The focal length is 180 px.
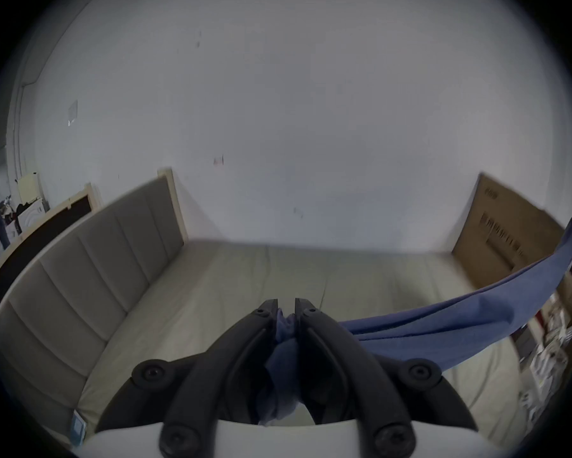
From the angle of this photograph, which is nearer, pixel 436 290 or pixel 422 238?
pixel 436 290

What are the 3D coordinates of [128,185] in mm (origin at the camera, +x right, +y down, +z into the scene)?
(-905, -246, 760)

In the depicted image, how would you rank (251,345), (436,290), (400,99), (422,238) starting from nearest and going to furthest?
1. (251,345)
2. (400,99)
3. (436,290)
4. (422,238)

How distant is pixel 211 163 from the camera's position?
2.235ft

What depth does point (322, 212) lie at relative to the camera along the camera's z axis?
0.740m

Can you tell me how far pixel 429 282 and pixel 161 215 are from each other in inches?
47.87

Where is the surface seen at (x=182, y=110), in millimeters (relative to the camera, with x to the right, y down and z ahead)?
(-431, -493, 568)

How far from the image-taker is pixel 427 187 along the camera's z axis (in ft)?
2.016

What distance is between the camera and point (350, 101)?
510 mm

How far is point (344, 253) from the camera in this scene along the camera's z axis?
792 millimetres

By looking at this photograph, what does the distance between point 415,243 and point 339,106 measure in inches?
28.59

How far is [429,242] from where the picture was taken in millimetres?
746

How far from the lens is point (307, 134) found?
593mm

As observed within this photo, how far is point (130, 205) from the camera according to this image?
49.4 centimetres

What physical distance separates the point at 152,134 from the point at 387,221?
1.154 metres

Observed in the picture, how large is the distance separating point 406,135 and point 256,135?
57.8 cm

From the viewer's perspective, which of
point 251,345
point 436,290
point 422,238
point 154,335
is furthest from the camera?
point 422,238

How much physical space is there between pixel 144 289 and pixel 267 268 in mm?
509

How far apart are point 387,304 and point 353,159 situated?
0.541 metres

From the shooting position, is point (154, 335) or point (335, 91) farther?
point (335, 91)

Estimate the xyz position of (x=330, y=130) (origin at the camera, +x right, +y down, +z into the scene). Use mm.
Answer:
(161, -351, 574)

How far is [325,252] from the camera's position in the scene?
2.611 feet

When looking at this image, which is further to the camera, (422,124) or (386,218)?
(386,218)
